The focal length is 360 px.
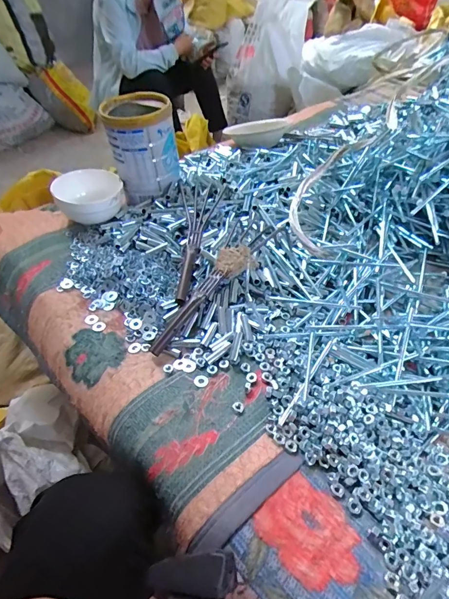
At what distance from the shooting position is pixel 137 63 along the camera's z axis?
154.4cm

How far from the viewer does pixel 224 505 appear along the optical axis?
14.74 inches

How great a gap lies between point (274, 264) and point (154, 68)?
1.348 m

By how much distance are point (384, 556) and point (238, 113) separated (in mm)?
1869

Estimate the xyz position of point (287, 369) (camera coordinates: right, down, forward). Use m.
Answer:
(0.086, 0.096, 0.492)

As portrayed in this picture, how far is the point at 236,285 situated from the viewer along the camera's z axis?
1.881ft

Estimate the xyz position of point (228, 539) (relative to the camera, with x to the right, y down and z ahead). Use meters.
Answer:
(0.004, 0.237, 0.357)

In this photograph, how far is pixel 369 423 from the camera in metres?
0.429

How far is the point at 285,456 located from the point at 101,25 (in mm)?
1819

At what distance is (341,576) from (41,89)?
2.599 meters

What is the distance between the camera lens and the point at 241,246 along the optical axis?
0.582 metres

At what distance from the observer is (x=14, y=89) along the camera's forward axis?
2071 mm

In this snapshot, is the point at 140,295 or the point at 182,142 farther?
the point at 182,142

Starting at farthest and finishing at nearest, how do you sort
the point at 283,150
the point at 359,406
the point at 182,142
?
the point at 182,142, the point at 283,150, the point at 359,406

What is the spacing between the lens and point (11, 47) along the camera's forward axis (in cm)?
196.3

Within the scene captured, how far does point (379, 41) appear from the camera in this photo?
5.466ft

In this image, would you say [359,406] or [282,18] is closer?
[359,406]

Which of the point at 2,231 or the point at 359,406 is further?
the point at 2,231

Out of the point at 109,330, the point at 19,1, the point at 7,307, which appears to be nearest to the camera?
the point at 109,330

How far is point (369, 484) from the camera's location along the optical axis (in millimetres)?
392

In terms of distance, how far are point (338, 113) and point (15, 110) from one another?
1830mm

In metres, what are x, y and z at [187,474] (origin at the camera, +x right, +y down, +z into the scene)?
(-0.040, 0.191, 0.395)

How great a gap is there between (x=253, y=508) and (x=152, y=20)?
1942mm
